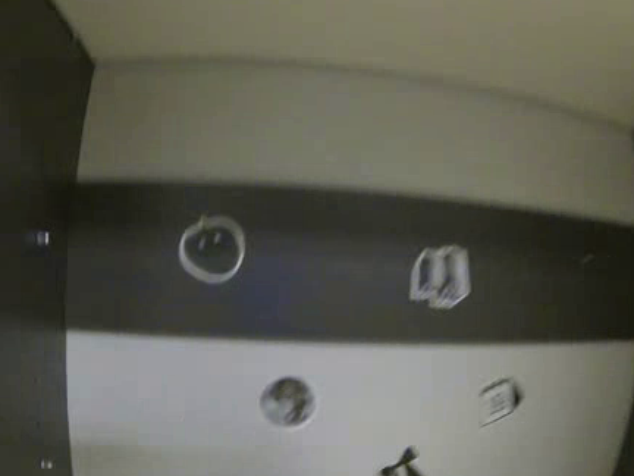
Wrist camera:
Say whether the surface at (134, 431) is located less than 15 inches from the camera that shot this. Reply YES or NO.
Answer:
YES
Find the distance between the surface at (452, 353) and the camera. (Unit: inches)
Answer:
13 inches
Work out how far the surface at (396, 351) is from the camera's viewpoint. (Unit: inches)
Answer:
13 inches
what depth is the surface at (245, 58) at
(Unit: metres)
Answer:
0.33 metres
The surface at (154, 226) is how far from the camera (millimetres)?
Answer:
307 millimetres
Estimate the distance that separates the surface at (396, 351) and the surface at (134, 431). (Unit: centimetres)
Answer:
20 centimetres
